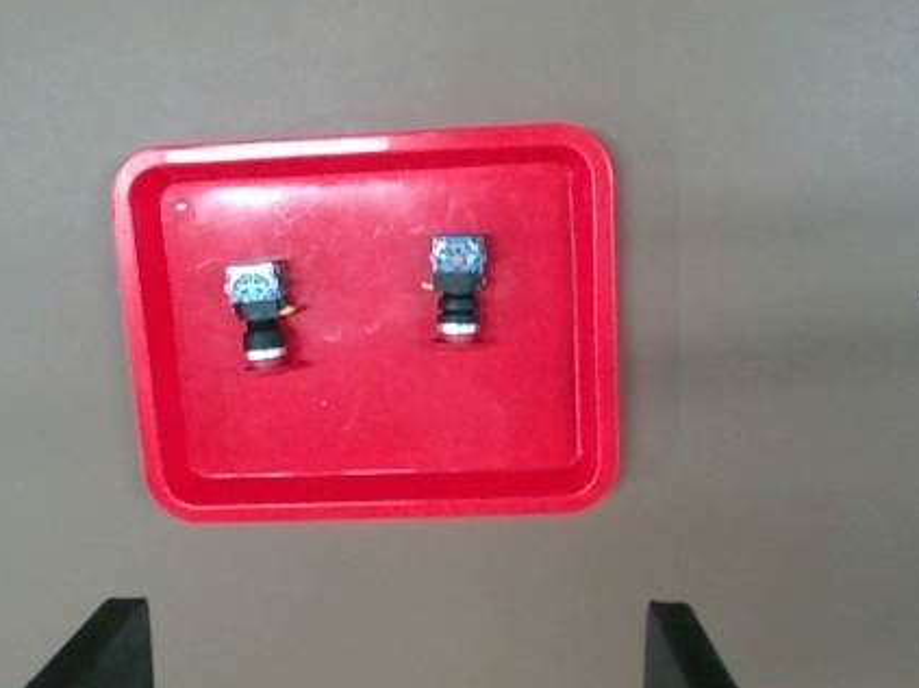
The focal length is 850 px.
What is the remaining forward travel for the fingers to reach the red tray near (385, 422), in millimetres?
The red tray near (385, 422) is 446 millimetres ahead.

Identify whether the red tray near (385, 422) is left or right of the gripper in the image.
Left, as far as I can tell.

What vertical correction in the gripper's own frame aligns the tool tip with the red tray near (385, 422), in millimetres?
You'd move 40 millimetres down.

